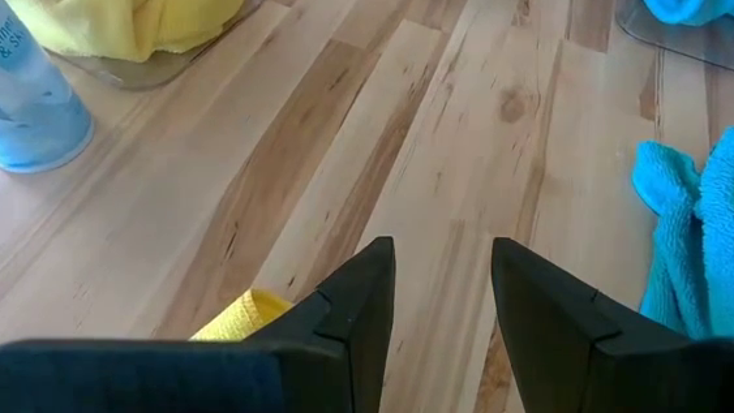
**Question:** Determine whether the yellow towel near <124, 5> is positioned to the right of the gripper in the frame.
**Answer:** Nope.

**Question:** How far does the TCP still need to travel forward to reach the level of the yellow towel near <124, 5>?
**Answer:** 7.3 in.

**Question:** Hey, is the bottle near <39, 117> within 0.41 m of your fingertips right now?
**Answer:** Yep.

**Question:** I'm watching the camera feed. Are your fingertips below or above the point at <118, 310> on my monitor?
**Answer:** Above.

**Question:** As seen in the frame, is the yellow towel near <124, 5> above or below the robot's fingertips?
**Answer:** Above.

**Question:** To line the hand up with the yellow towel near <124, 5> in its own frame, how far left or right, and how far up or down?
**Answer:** Left: 7.4 in / up: 2.8 in.

